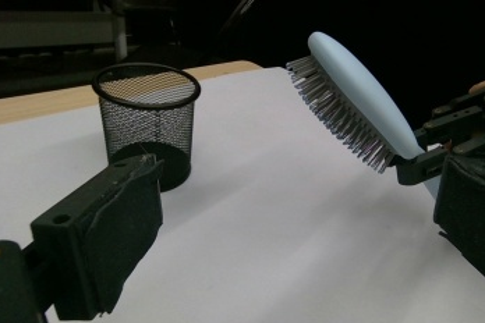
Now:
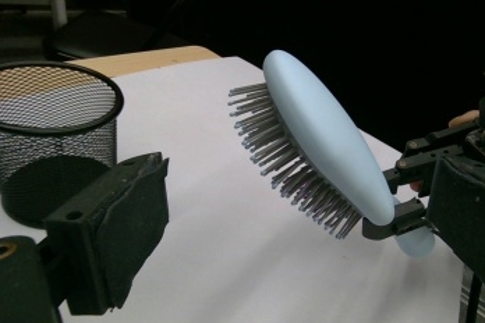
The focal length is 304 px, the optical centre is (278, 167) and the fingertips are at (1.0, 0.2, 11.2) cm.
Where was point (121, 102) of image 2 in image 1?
[199, 89]
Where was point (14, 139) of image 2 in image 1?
[125, 112]
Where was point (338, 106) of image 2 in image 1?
[363, 67]
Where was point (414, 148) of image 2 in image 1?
[439, 113]
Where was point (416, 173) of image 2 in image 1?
[441, 133]
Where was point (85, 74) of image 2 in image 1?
[169, 74]
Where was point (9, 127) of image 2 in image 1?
[120, 101]
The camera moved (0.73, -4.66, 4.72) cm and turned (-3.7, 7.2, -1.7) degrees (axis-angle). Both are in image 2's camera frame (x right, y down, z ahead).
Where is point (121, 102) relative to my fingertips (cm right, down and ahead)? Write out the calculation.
In image 1: (199, 89)
Lens distortion: small
Without the rotation = (199, 89) rotated by (3.7, -7.2, 1.7) degrees = (157, 61)
Parallax in y = 61 − 102 = -41 px
Pixels from centre = 61 − 167 = -106 px
Depth = (focal length × move down − pixels from centre × move ahead) ÷ parallax = (304 × (-4.66) − (-106) × 4.72) ÷ (-41) = (-1416.64 − (-500.32)) ÷ (-41) = -916.32 ÷ (-41) = 22.3 cm
Right of the camera = (x − centre x) × depth ÷ focal length = (121 − 278) × 22.3 ÷ 304 = -11.5 cm
Down from the camera = (y − centre y) × depth ÷ focal length = (102 − 167) × 22.3 ÷ 304 = -4.8 cm
Offset = (right, down, depth) − fingertips = (-11.5, -4.8, 22.3) − (1.0, 0.2, 11.2) = (-12.5, -5.0, 11.1) cm
Is that point where the fingertips would close? no
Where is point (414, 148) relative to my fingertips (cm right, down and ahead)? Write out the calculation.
In image 1: (439, 113)
Lens distortion: small
Without the rotation = (439, 113) rotated by (3.7, -7.2, 1.7) degrees = (396, 100)
Parallax in y = 100 − 148 = -48 px
Pixels from centre = 100 − 167 = -67 px
Depth = (focal length × move down − pixels from centre × move ahead) ÷ parallax = (304 × (-4.66) − (-67) × 4.72) ÷ (-48) = (-1416.64 − (-316.24)) ÷ (-48) = -1100.4 ÷ (-48) = 22.9 cm
Right of the camera = (x − centre x) × depth ÷ focal length = (414 − 278) × 22.9 ÷ 304 = 10.2 cm
Down from the camera = (y − centre y) × depth ÷ focal length = (148 − 167) × 22.9 ÷ 304 = -1.4 cm
Offset = (right, down, depth) − fingertips = (10.2, -1.4, 22.9) − (1.0, 0.2, 11.2) = (9.2, -1.6, 11.7) cm
Is that point where the fingertips would close? no
